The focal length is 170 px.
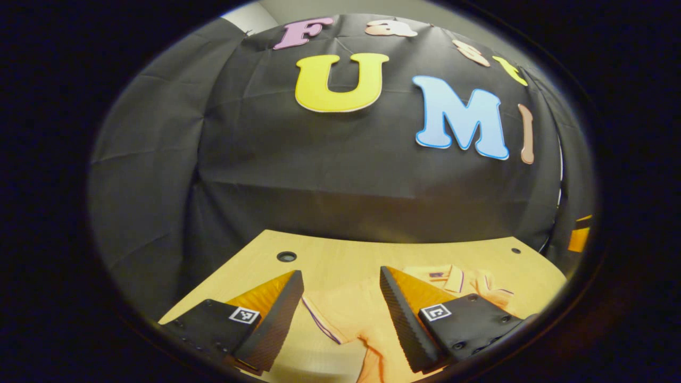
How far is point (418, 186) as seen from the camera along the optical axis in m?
0.507

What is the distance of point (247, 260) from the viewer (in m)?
0.387

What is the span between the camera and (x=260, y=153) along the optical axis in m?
0.553

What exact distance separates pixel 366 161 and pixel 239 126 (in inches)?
20.76

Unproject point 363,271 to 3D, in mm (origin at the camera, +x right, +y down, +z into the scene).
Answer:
(58, 220, 396)

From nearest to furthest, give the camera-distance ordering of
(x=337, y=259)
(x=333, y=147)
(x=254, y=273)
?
(x=254, y=273) < (x=337, y=259) < (x=333, y=147)

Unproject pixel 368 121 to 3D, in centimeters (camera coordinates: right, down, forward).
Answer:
(9.2, -27.3, 49.5)

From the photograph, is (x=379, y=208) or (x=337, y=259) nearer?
(x=337, y=259)

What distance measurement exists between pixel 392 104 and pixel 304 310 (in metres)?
0.683

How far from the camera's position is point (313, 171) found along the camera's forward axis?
0.540m

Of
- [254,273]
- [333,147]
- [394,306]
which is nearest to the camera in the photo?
[394,306]

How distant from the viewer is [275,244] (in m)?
0.499

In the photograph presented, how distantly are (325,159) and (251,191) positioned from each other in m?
0.314

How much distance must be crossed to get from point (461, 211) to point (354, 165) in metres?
0.431

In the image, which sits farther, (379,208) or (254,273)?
(379,208)

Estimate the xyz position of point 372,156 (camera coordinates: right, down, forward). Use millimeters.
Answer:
(101, -140, 511)

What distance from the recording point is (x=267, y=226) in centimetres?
60.3

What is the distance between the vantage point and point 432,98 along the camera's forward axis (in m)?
0.445

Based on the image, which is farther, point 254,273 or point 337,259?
point 337,259

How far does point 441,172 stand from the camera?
1.628 ft

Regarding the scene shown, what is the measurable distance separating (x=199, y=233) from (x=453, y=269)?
41.59 inches

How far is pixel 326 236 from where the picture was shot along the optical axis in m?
0.583

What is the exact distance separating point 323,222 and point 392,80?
0.635 m
